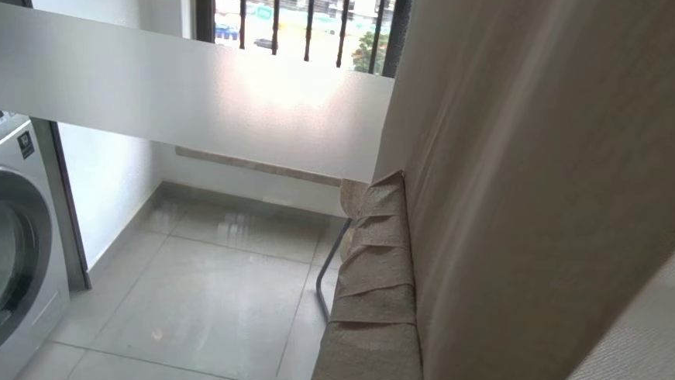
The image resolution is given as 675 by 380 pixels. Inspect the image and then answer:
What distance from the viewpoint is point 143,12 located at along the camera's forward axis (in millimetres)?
1781

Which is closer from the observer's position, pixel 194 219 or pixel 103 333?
pixel 103 333

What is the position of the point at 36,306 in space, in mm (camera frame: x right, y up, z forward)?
(-846, -331, 1437)

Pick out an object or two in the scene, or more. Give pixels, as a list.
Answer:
- beige curtain (564, 164)

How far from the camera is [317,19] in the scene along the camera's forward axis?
1829mm

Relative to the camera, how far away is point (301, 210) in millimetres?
2143

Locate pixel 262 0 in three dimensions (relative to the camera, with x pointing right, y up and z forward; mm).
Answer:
(-265, 670, 1828)

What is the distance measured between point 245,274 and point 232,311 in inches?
7.02

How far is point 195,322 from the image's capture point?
65.49 inches

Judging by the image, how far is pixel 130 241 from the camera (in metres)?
1.92

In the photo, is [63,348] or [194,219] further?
[194,219]

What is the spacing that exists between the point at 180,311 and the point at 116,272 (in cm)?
29.5

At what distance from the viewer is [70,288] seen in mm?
1634

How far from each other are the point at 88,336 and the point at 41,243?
0.38 meters

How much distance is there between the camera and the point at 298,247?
2023mm

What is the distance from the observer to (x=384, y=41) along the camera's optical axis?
6.023 feet

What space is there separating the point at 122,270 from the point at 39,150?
61.5 cm
